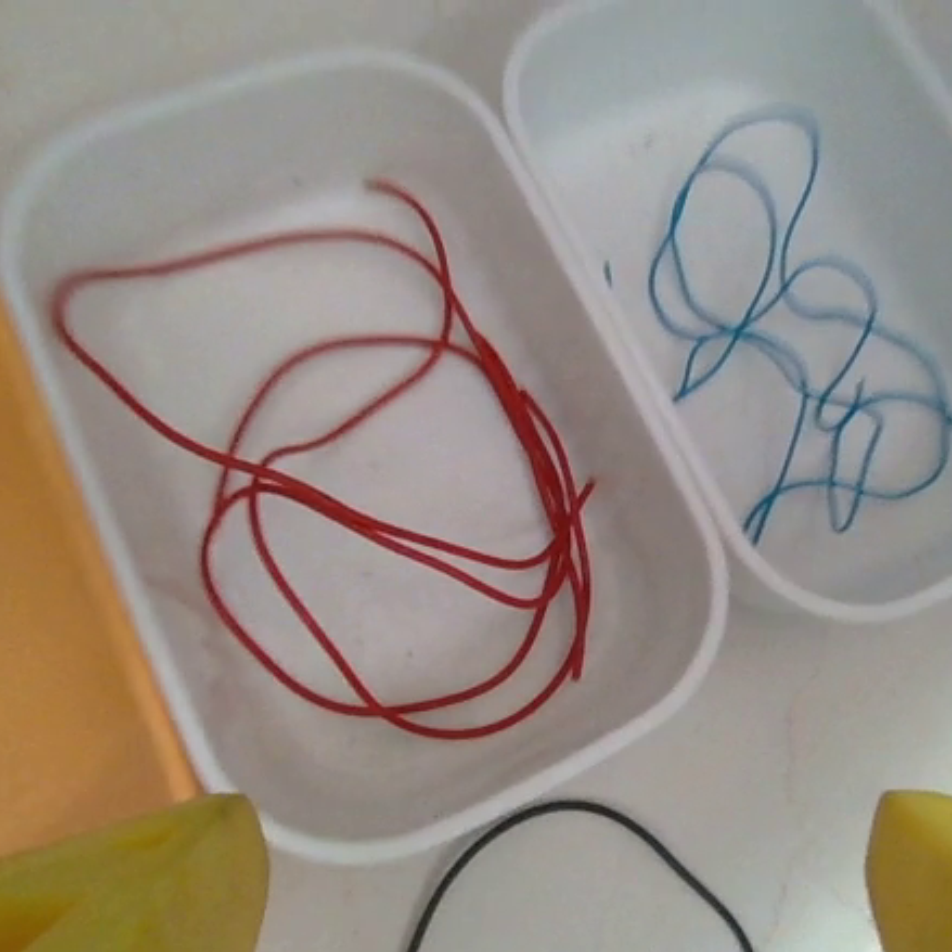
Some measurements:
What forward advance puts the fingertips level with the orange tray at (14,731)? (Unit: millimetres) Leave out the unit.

148

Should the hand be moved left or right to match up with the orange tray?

left

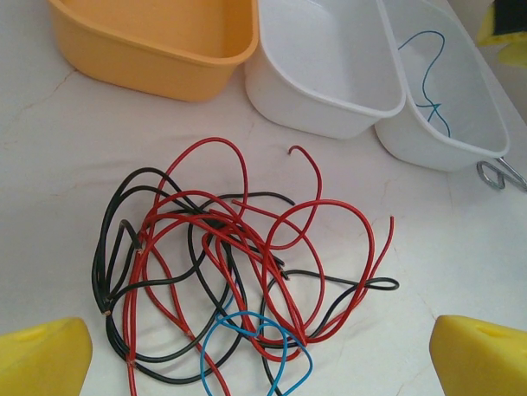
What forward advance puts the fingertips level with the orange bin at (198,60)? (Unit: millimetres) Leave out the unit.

197

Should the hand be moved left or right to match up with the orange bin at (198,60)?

left

